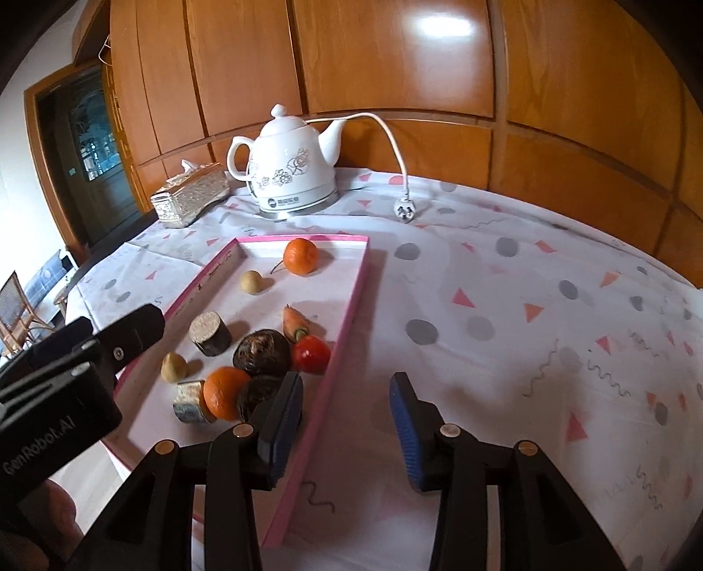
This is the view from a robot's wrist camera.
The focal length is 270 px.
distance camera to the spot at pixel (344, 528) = 12.1cm
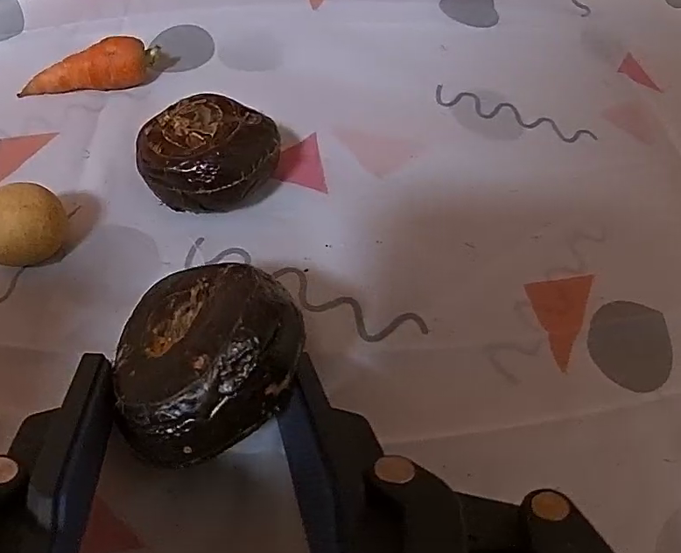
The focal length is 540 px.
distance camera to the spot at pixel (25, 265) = 13.5cm
